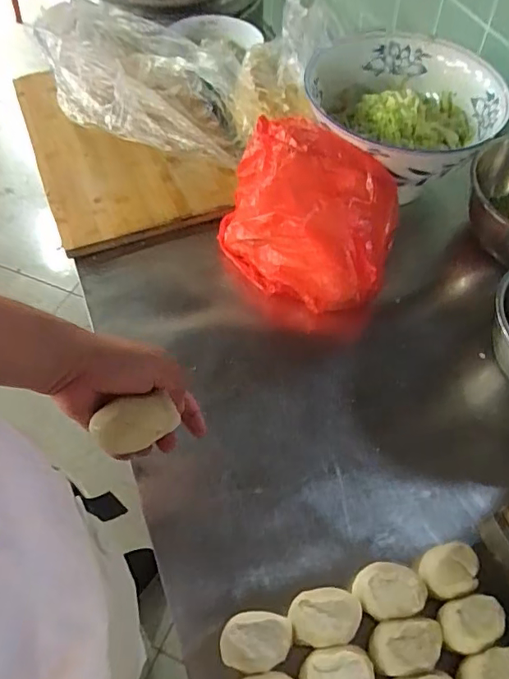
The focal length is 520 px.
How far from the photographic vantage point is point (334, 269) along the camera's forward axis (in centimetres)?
69.1

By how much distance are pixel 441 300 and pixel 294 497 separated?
48.9 centimetres

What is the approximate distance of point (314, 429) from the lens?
2.107 feet

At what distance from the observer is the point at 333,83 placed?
3.023ft

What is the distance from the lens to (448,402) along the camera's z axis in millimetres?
763

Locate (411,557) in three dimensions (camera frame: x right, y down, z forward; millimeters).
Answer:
(174, 241, 556)

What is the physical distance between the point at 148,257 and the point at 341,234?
302 mm

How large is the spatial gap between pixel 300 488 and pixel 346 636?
0.16 metres

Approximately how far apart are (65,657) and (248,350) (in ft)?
1.61

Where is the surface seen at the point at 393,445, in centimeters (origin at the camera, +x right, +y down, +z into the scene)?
(22.3, 17.0, 81.1)

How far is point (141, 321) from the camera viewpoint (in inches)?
29.19

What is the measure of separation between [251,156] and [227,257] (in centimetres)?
15.0

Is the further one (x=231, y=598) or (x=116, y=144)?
(x=116, y=144)

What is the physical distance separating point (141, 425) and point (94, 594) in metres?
0.18

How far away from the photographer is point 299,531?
1.849 ft

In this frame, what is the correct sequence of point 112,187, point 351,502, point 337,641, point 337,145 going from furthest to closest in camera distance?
point 112,187
point 337,145
point 351,502
point 337,641

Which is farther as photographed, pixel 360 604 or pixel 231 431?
pixel 231 431

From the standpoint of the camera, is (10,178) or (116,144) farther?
(10,178)

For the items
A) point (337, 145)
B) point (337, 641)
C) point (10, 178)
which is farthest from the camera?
point (10, 178)

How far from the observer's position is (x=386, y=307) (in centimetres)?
92.9

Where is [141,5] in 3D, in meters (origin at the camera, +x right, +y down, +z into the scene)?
(-0.260, -0.774, 1.247)

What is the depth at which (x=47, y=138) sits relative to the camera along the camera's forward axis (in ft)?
3.07

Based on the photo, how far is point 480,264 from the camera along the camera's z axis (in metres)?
0.85
